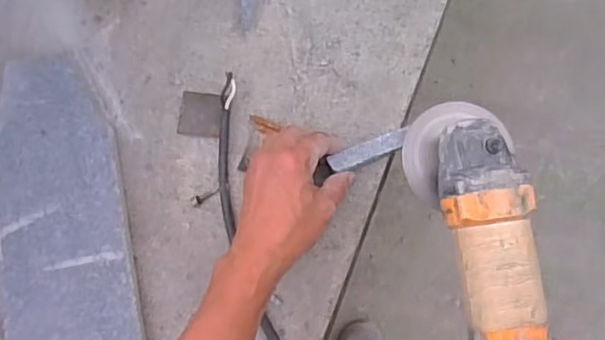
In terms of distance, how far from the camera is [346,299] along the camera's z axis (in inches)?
52.42

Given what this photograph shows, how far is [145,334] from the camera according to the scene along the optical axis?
58.8 cm

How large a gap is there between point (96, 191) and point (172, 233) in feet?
0.272

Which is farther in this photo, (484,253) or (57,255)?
(57,255)

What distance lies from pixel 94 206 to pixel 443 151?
1.105 feet

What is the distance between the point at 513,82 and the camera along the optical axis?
132.4cm

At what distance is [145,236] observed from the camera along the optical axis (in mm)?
603

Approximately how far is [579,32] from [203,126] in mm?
1079

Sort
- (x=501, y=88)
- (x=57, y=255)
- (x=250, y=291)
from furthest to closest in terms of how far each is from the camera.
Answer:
1. (x=501, y=88)
2. (x=57, y=255)
3. (x=250, y=291)

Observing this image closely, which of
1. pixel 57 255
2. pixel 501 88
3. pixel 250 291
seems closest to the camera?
pixel 250 291

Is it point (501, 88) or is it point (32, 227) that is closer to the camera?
point (32, 227)

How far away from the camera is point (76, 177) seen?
59.0 centimetres

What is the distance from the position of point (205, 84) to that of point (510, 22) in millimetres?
969

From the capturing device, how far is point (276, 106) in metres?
0.608

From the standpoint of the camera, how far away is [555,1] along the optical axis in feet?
4.461

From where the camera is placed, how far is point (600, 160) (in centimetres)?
132.9

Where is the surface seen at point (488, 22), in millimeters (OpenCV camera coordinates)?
(427, -337, 1358)

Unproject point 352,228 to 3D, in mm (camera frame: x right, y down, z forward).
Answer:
(50, 57, 583)

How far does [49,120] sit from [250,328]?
1.017ft

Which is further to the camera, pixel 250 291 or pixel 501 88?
pixel 501 88

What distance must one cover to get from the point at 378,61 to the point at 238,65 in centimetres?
14.2

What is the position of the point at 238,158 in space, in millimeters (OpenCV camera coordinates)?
(-63, -11, 597)

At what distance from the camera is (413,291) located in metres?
1.321
